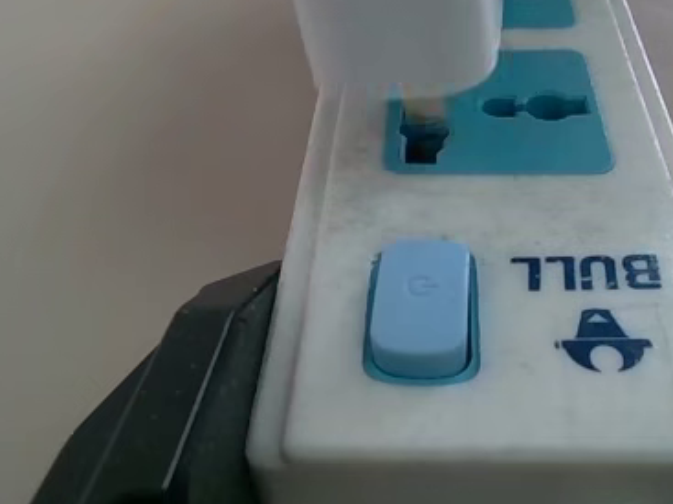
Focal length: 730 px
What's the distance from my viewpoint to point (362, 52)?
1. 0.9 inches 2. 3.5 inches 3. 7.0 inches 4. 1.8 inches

2

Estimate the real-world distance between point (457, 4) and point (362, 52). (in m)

0.013 meters

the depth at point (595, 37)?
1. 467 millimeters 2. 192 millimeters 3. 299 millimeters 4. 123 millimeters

4

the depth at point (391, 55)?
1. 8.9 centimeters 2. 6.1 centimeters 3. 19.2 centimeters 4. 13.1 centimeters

1

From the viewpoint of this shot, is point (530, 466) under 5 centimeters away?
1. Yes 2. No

2

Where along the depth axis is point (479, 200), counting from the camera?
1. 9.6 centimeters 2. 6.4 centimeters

1

